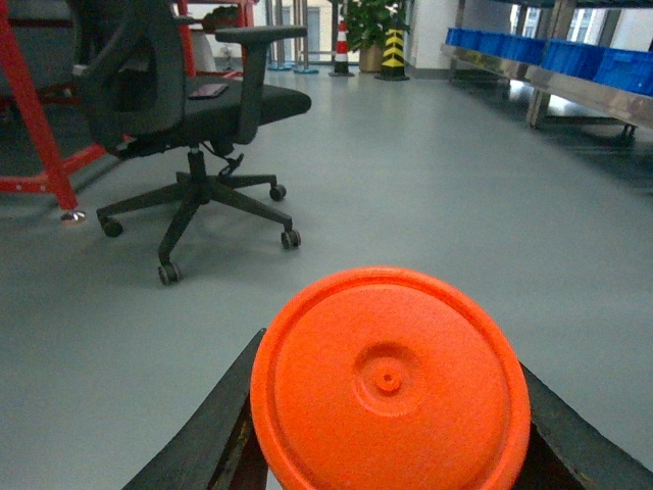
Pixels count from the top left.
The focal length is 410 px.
Please compute the straight-line distance between the point at <188, 104> and the capacitor at <390, 379>. (in mm) Leave out the unit.
=> 1160
For this image, determine the depth of the point at <378, 432>. (in mm) Leave out the unit.
=> 63
Now find how far the point at <378, 432> is from the point at <544, 409>. (in mm) Leave out the unit.
=> 28
Depth to the capacitor at <390, 379>, please. (in mm) Leave out the unit.
=> 65
